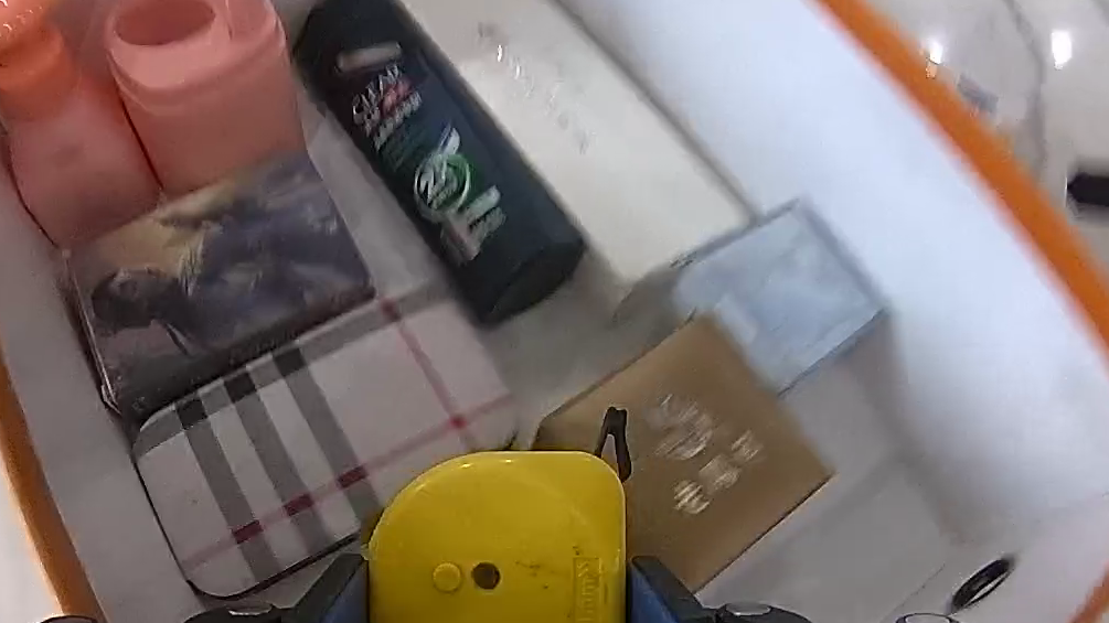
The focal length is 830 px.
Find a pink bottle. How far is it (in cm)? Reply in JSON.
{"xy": [199, 47], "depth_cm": 21.0}
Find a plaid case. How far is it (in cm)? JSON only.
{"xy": [284, 457], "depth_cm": 21.1}
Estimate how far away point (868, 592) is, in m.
0.24
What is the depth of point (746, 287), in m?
0.23
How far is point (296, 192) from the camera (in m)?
0.24
